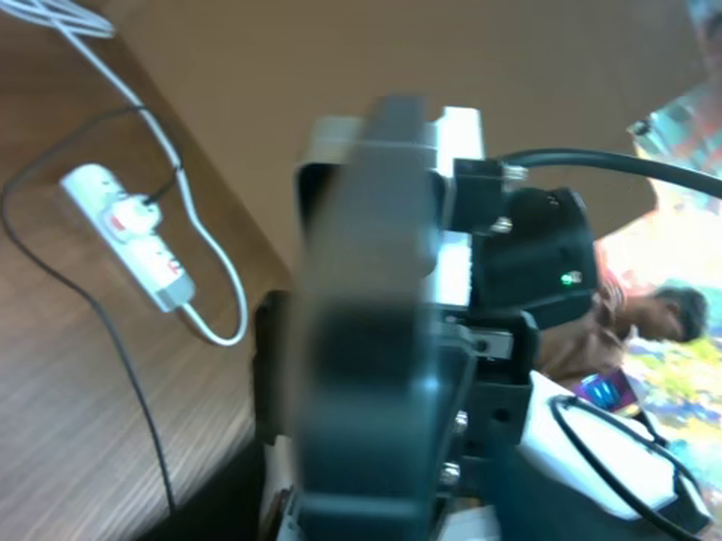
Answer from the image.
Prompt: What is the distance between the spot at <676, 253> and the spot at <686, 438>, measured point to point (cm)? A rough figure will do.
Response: 105

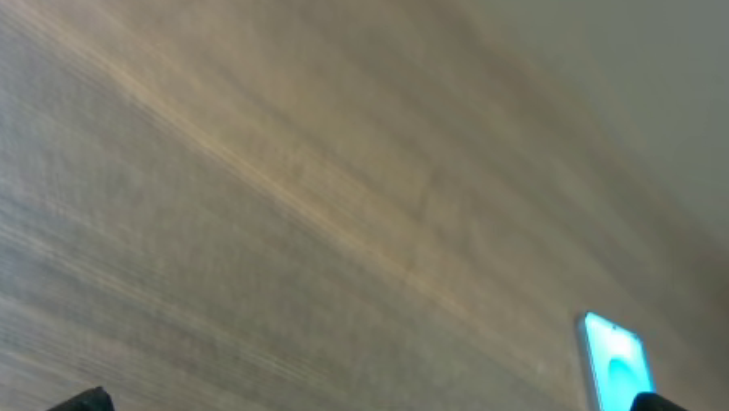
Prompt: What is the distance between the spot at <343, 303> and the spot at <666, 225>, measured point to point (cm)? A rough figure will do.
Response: 49

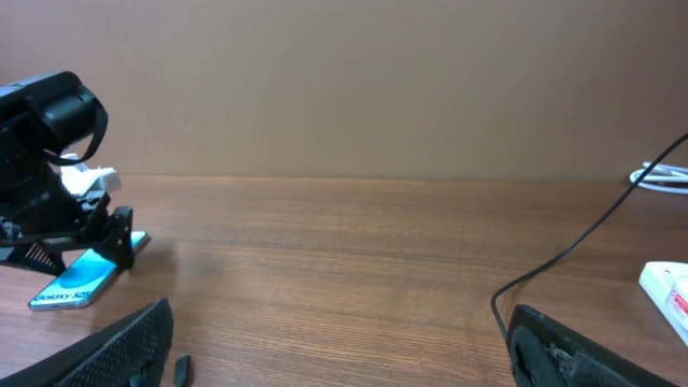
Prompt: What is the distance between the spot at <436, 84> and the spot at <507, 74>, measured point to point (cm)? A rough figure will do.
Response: 10

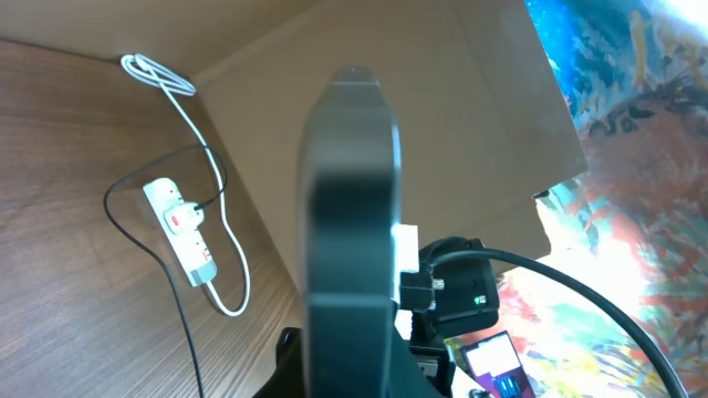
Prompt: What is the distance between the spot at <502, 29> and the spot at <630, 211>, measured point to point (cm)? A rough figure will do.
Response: 185

